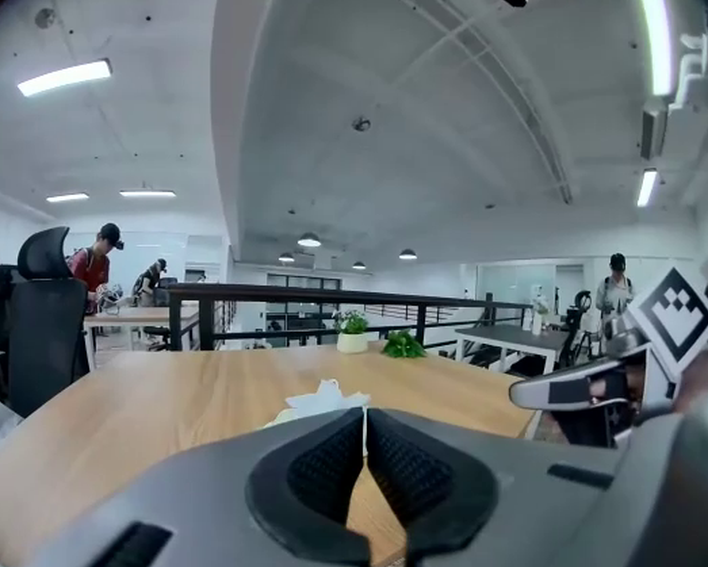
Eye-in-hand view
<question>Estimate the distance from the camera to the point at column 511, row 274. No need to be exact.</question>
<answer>476 cm.</answer>
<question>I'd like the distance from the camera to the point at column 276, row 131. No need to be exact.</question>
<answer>284 cm.</answer>
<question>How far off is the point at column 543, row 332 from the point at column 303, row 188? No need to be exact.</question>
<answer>479 cm.</answer>
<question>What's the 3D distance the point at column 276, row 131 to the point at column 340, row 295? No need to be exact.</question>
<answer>322 cm.</answer>
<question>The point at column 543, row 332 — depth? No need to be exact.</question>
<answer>145 cm.</answer>
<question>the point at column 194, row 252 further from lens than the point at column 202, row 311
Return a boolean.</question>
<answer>True</answer>
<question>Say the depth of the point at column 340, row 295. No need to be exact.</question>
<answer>116 cm.</answer>
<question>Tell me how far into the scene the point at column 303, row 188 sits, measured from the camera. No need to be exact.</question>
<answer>433 cm.</answer>
